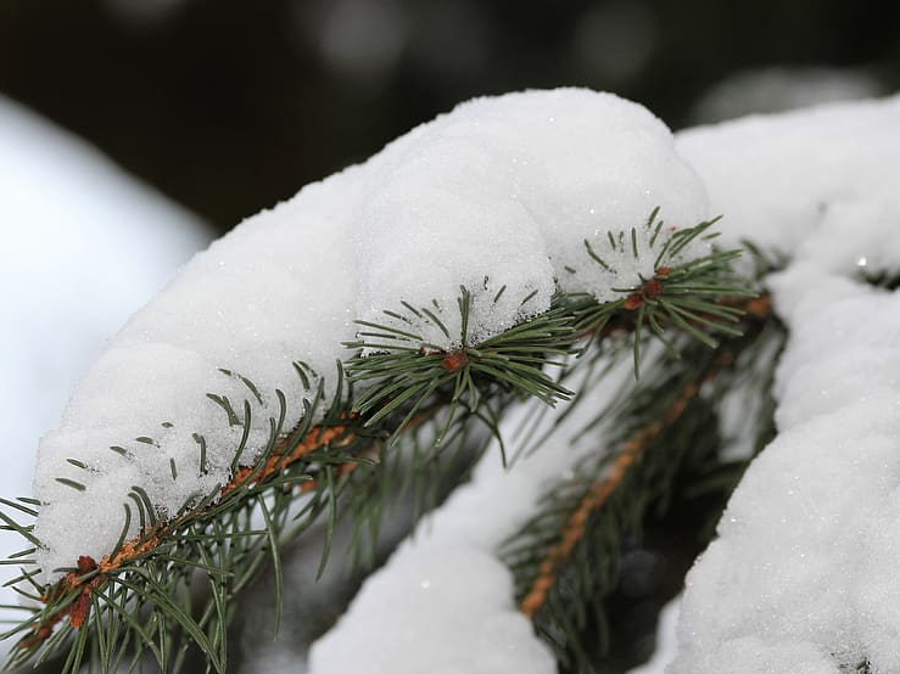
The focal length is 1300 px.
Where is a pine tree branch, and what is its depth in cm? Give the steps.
Pixel: (336, 464)
Edges: (14, 652), (720, 251)
Size in the image = sqrt((720 - 14)^2 + (652 - 251)^2) = 812 px
Actual size: about 19.6 cm
Depth = focal length * actual size / size in the image = 1300 * 19.6 / 812 = 31.4 cm
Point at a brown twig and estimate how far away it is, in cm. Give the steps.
Pixel: (165, 532)
Edges: (18, 644), (355, 415)
Size in the image = sqrt((355 - 18)^2 + (644 - 415)^2) = 407 px
Actual size: about 9.2 cm
Depth = focal length * actual size / size in the image = 1300 * 9.2 / 407 = 29.4 cm
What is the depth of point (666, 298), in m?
0.323
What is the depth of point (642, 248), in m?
0.317
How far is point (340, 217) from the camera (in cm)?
32.8
